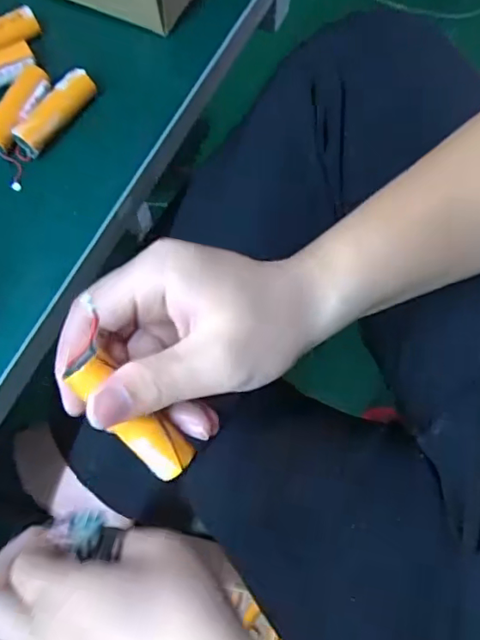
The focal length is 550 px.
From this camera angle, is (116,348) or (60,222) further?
(60,222)

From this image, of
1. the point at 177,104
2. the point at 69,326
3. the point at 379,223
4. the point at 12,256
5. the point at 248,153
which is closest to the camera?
the point at 69,326

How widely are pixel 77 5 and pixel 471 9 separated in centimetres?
135.1

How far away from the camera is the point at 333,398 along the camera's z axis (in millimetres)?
557

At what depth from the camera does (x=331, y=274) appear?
28.3cm

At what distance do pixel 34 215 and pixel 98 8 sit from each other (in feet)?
0.63

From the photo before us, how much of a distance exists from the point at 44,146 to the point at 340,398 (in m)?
0.36

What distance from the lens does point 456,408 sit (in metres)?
0.44

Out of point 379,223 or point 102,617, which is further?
point 379,223

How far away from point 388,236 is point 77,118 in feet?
0.88

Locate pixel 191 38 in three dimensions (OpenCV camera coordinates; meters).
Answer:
(-0.041, -0.235, 0.457)

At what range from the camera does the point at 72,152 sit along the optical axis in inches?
16.57

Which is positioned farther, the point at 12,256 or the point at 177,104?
the point at 177,104

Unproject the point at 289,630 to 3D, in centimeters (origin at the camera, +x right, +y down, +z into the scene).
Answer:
(4.4, 27.2, 47.6)

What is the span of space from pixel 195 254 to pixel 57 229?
0.592 feet

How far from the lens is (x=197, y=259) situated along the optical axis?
0.861ft

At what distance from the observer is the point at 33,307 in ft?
1.27

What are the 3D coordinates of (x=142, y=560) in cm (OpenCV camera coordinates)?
(-4.9, 12.2, 27.7)

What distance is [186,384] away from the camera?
242mm

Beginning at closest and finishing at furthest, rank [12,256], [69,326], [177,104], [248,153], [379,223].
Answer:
[69,326], [379,223], [12,256], [177,104], [248,153]

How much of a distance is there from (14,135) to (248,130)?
0.22 meters

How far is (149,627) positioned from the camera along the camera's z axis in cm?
25.5

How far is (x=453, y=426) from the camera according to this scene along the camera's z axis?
43.4 centimetres
